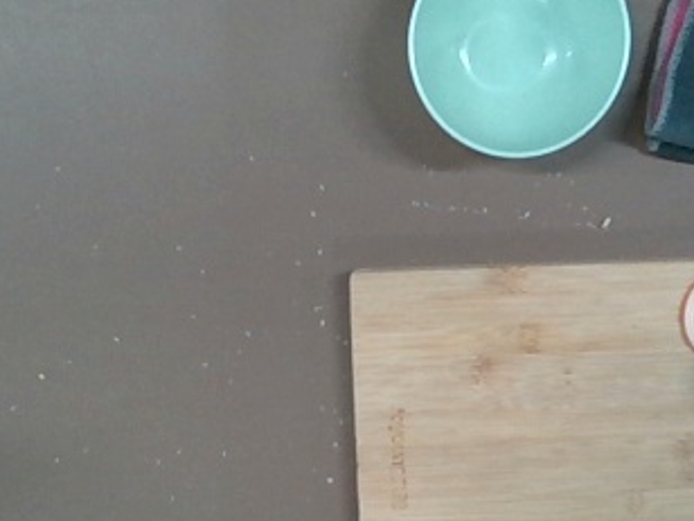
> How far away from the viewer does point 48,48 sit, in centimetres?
53.6 centimetres.
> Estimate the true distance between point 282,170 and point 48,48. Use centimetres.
15.5 centimetres.
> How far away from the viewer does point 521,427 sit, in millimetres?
543 millimetres.
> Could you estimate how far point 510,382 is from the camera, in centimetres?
53.9 centimetres.
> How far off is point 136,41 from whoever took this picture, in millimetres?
534 millimetres.
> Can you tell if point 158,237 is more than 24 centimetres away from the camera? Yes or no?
Yes.
